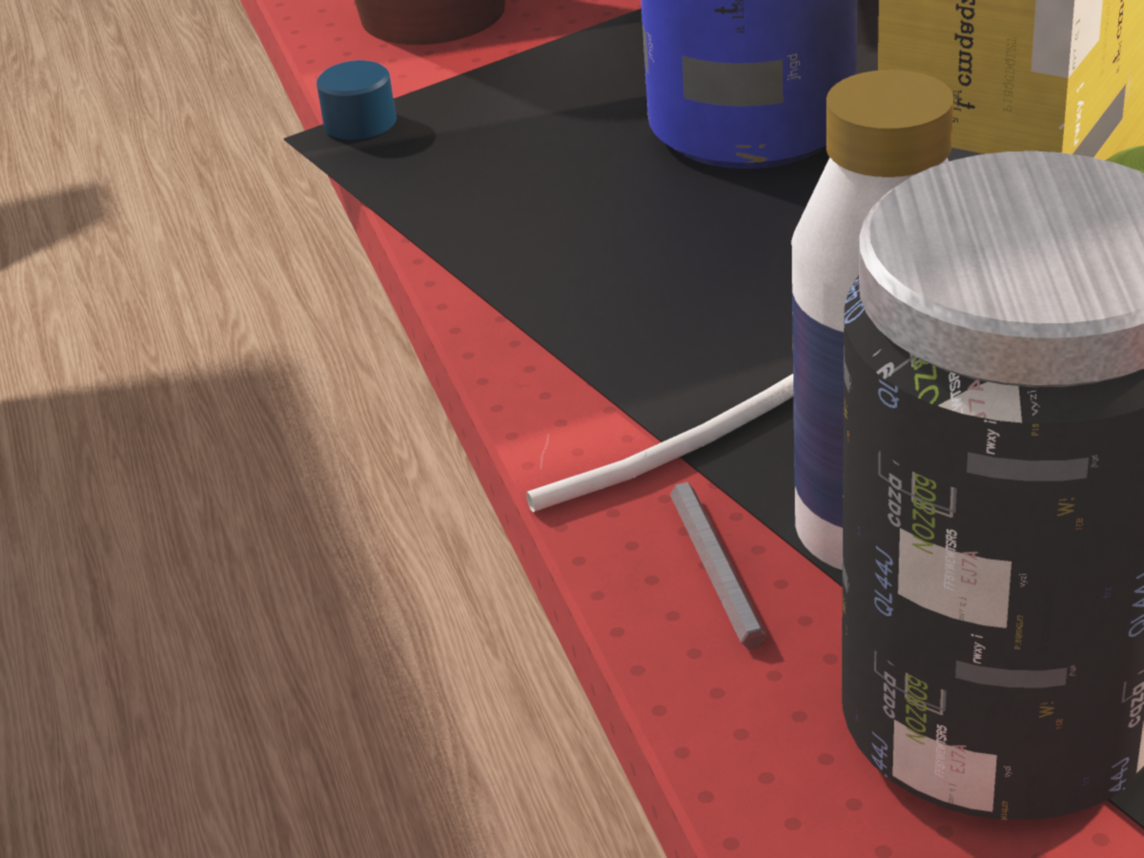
> What is the distance between the camera and the jar near (997, 485)? Answer in mm.
It's 387 mm away.
> Can you tell how far the cylinder near (356, 100) is from the camera? Answer in mm.
Around 735 mm.
> Which has the larger depth value, pixel (286, 439) or pixel (378, 124)?
Pixel (286, 439) is further away.
> Compute the depth of pixel (1055, 466) in camera coordinates. Answer in mm.
Roughly 382 mm from the viewpoint.
> Which sits closer to the camera, pixel (1011, 40) or pixel (829, 685), in this frame?
Pixel (829, 685) is in front.
> Which of these is closer to the viewer: pixel (192, 117) or pixel (1082, 563)?
The nearer one is pixel (1082, 563).
